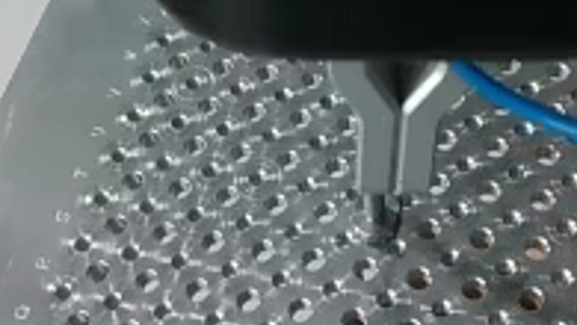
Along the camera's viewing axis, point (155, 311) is 0.338 m out.
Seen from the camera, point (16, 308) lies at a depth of 0.346 m.
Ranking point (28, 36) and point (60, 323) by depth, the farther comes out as point (28, 36).
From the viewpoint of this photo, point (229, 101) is 0.379 m away.
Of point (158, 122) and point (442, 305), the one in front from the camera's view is point (442, 305).
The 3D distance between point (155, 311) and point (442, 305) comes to 0.106 m.
